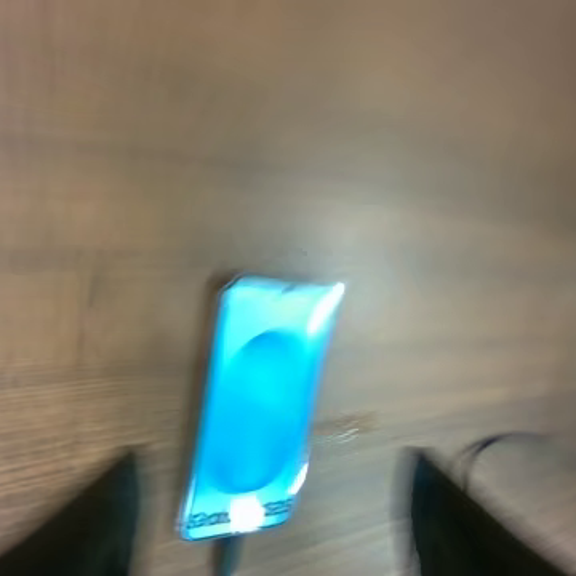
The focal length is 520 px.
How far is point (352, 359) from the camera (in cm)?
32.1
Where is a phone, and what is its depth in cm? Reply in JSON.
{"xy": [276, 312], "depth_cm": 27.2}
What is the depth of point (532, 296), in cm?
41.9
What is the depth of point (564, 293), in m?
0.45
